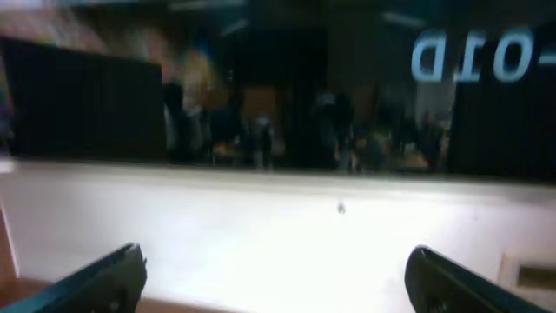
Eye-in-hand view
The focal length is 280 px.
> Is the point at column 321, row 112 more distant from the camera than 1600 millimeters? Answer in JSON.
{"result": false}
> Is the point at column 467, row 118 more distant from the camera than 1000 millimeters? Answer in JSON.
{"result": false}
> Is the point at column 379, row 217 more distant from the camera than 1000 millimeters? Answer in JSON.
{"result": false}
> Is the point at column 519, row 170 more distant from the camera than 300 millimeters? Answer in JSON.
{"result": true}
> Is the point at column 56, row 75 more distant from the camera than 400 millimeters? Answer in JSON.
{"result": true}
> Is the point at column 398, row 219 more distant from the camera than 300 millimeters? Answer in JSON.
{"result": true}
